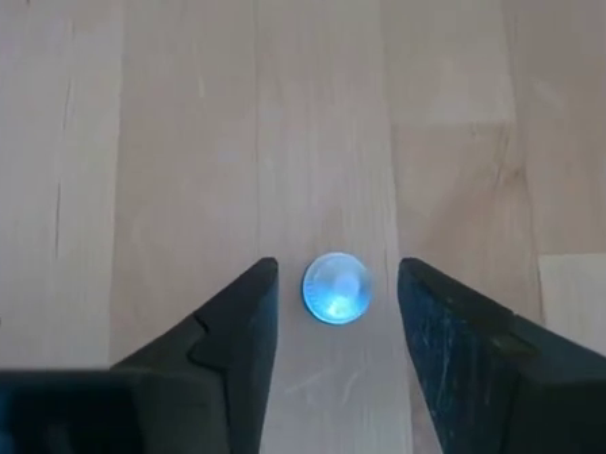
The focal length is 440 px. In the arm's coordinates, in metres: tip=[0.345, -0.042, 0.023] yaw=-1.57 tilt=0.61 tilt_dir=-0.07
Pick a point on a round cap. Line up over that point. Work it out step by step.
Round cap: at (338, 288)
Where the gripper would land: (333, 291)
Offset right in the picture ≈ 0.002 m
Offset up in the picture ≈ 0.001 m
Picture right, in the arm's axes = (cos(yaw), sin(yaw)) = (cos(-1.57), sin(-1.57)) = (0.001, -1.000)
Picture up, in the arm's axes = (-sin(yaw), cos(yaw)) = (1.000, 0.001)
Move = offset right × picture right + offset up × picture up = 0.002 × (0.001, -1.000) + 0.001 × (1.000, 0.001) = (0.001, -0.002) m
New position = tip + move = (0.345, -0.042) + (0.001, -0.002) = (0.346, -0.044) m
Length of the move = √(0.001² + (-0.002)²) = 0.002 m
Lined up to begin with (within 0.02 m)? 0.002 < 0.02, so yes
